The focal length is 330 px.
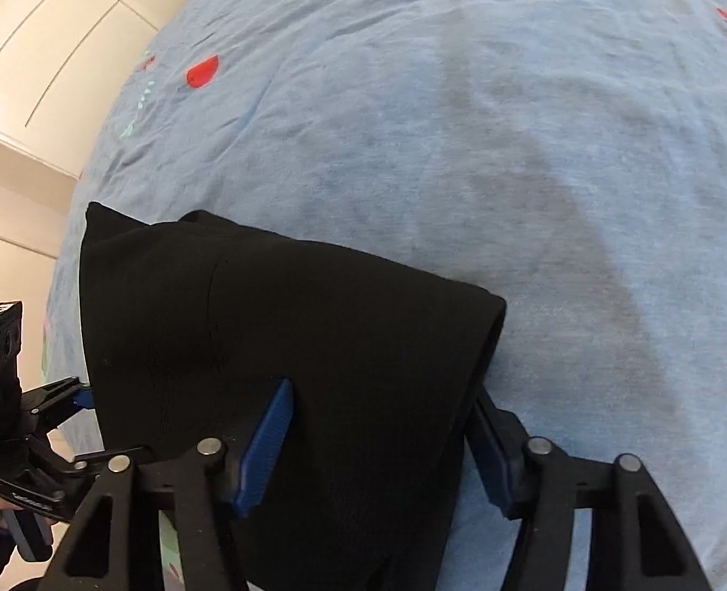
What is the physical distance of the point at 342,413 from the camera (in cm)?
10.6

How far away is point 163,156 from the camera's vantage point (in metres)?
0.247

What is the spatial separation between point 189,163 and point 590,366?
28.3cm

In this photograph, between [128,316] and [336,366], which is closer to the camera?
[336,366]

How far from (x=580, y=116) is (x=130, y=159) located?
0.419 meters

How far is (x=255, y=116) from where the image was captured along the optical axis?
0.192 metres

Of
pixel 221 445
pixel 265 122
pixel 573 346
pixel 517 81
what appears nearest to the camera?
pixel 221 445

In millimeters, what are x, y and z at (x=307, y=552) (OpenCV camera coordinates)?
(-23, 102, 100)

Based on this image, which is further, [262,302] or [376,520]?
[262,302]

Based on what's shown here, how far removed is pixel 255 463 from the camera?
75 millimetres

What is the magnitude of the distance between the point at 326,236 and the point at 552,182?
0.100 metres

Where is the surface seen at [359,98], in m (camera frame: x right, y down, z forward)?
(-0.003, -0.106, 0.154)

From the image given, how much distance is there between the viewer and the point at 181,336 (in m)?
0.130

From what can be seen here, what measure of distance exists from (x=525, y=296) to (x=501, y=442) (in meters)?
0.053

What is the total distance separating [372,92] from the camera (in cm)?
15.1

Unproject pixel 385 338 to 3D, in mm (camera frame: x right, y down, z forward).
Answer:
(7, 14, 107)

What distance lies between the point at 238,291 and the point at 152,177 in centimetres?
22.2

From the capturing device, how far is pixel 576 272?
9.8 cm

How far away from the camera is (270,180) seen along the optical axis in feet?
0.559

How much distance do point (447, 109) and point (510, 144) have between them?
1.42 inches

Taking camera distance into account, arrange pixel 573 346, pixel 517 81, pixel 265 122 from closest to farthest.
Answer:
pixel 573 346 < pixel 517 81 < pixel 265 122

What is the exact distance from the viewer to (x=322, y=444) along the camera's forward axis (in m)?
0.106
